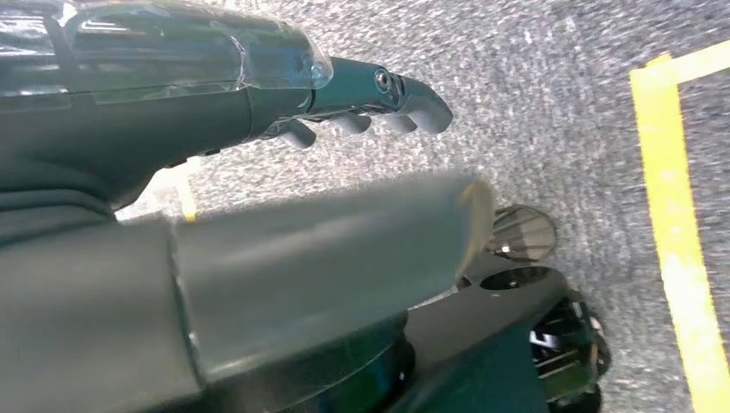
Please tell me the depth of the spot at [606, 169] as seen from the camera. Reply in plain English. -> The camera's distance to the spot at [606, 169] comes out to 54.5 cm.
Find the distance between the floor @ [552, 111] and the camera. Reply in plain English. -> The picture puts the floor @ [552, 111] at a depth of 56.2 cm.
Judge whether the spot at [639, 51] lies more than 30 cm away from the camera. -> yes
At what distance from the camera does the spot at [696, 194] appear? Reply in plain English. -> The distance from the camera to the spot at [696, 194] is 50.4 cm.
